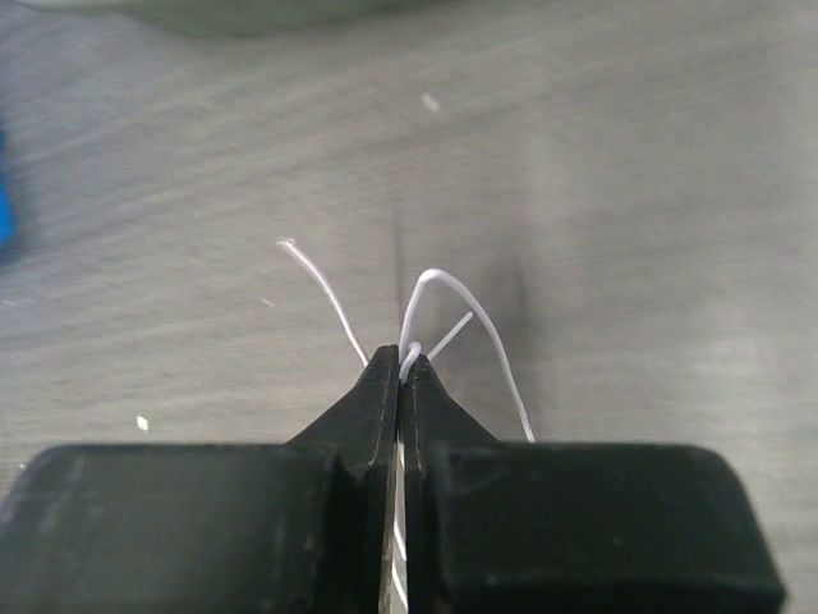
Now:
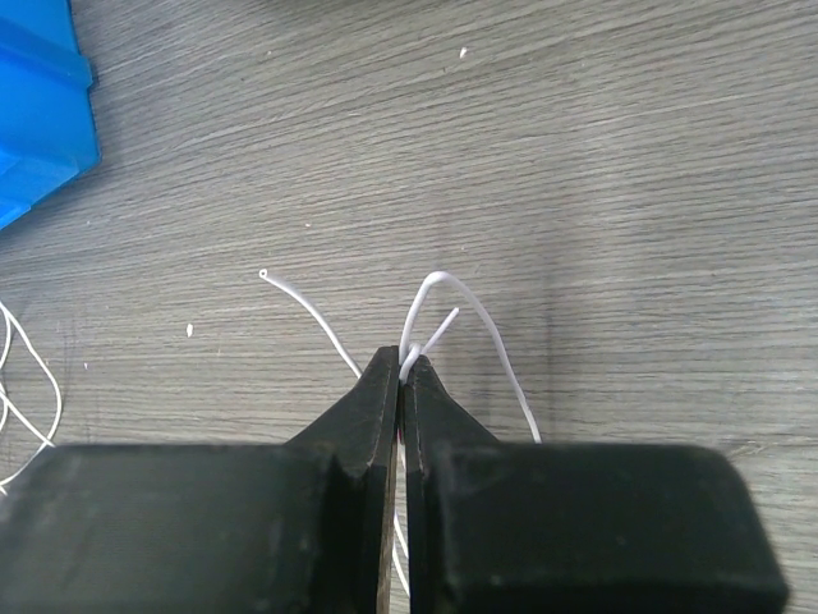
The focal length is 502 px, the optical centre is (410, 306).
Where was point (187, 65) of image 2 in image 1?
[109, 121]
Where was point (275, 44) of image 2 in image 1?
[210, 94]
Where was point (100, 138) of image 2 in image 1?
[13, 206]
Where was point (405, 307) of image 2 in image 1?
hidden
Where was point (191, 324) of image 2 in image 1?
[143, 417]
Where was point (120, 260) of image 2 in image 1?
[52, 345]
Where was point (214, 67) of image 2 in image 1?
[141, 122]
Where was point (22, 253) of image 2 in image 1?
out of view
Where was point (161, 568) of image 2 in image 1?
on the gripper
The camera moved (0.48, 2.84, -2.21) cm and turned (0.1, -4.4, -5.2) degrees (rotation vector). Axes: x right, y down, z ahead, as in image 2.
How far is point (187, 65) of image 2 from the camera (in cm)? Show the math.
Match in image 1: (109, 121)
Lens distortion: small
Without the rotation = (109, 121) rotated by (-0.1, 4.4, 5.2) degrees = (176, 106)
Disparity in y = 106 - 65 = 41 px
Pixels from centre = 106 - 306 = -200 px
Depth = (focal length · move down - pixels from centre · move ahead) / disparity = (502 · 2.84 - (-200) · (-2.21)) / 41 = (1425.68 - 442) / 41 = 983.68 / 41 = 24.0 cm
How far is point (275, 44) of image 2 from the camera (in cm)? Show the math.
Match in image 1: (210, 94)
Lens distortion: small
Without the rotation = (210, 94) rotated by (-0.1, 4.4, 5.2) degrees = (273, 85)
Disparity in y = 85 - 44 = 41 px
Pixels from centre = 85 - 306 = -221 px
Depth = (focal length · move down - pixels from centre · move ahead) / disparity = (502 · 2.84 - (-221) · (-2.21)) / 41 = (1425.68 - 488.41) / 41 = 937.27 / 41 = 22.9 cm
